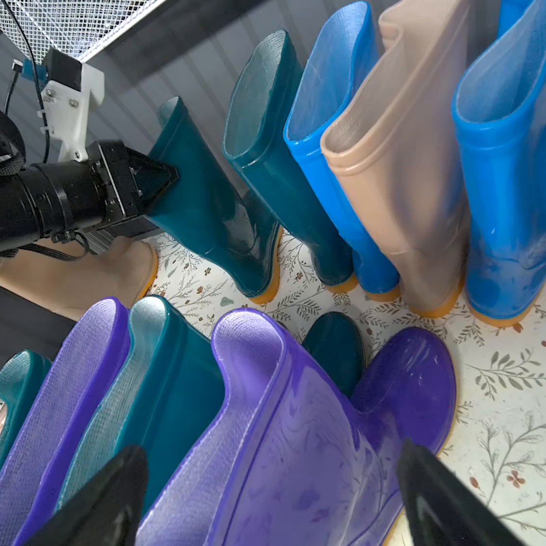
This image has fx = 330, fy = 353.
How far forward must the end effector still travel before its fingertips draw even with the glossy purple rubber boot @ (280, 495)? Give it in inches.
Something like 1.2in.
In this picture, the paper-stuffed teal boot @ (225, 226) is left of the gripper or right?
The answer is left.
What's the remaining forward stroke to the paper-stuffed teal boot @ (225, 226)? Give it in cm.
35.5cm forward.
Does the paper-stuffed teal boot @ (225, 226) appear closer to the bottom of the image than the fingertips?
No.
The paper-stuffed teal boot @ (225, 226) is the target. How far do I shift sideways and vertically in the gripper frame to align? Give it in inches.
Move 2.9in left and 2.0in down.
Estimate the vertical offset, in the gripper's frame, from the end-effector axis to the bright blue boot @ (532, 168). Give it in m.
Go 0.057m up.
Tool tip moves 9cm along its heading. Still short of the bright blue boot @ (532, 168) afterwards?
Yes.
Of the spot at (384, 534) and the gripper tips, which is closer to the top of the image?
The gripper tips are closer to the top edge than the spot at (384, 534).
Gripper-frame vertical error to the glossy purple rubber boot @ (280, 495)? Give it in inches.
You'd move 2.5in down.
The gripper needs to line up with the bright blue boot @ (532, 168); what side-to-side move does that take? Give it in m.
Roughly 0.143m right.
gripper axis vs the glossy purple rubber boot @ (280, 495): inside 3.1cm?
No.
